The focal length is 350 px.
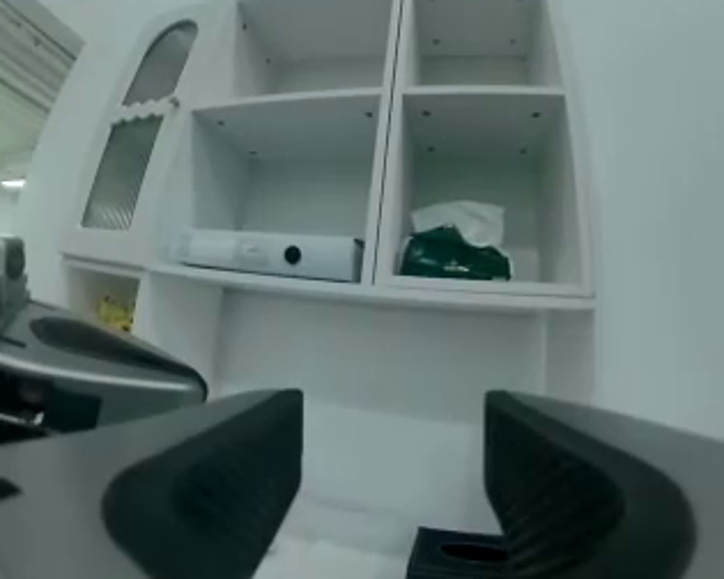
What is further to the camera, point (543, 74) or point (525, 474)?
point (543, 74)

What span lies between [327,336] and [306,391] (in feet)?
0.402

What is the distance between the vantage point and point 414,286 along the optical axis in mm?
443

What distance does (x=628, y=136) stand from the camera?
580 millimetres

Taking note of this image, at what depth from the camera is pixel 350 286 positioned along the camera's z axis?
1.528ft

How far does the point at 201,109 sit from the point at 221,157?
0.131 m

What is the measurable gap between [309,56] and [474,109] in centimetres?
54.9

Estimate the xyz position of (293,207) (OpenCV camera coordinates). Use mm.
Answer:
(-160, -184, 771)

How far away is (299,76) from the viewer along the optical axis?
2.643 feet

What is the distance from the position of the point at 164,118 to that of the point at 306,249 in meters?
0.436

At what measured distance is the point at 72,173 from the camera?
102.1 cm

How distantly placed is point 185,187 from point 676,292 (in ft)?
3.251

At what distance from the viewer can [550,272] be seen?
541mm

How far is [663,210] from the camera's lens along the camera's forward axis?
0.555 meters

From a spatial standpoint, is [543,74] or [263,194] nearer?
[543,74]

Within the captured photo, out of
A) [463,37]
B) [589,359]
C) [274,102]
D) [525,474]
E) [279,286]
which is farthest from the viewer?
[463,37]

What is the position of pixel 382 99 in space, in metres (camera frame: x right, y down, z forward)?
(0.031, -0.294, 0.486)

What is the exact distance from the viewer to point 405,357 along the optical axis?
68.0 cm

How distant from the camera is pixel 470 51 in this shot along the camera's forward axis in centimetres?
67.9

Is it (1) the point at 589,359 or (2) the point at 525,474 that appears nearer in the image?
(2) the point at 525,474

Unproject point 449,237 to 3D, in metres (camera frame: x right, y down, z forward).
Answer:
(0.124, -0.071, 0.476)

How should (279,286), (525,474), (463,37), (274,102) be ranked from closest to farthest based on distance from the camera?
1. (525,474)
2. (279,286)
3. (274,102)
4. (463,37)

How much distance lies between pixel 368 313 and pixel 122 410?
57.4cm
